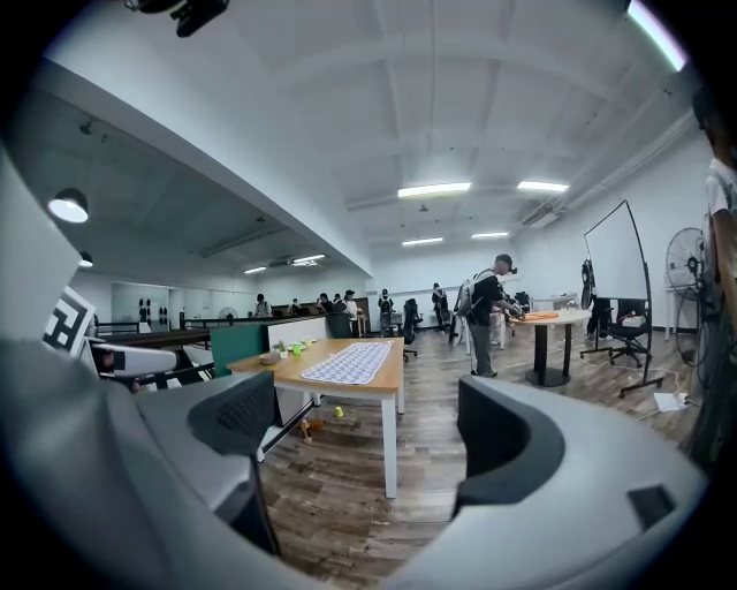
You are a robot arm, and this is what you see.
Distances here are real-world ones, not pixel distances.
A straight line from pixel <495, 375> to pixel <343, 349> would be 214.3 cm long.
In this image, the depth of pixel <235, 239> is roughly 446.1 cm.
Pixel <343, 349> lies at roughly 127.2 cm from the camera.
The actual distance between pixel <349, 358> and pixel <289, 369> is close to 35.3 cm.
